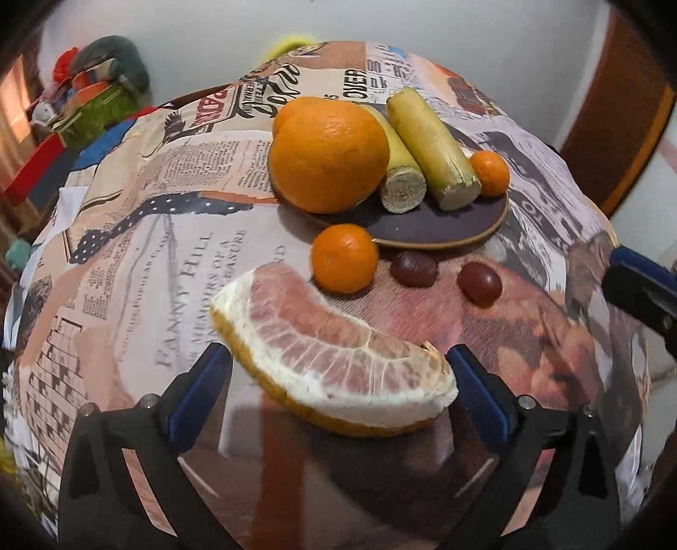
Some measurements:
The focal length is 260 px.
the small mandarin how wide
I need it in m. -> 0.032m
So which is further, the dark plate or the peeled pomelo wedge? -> the dark plate
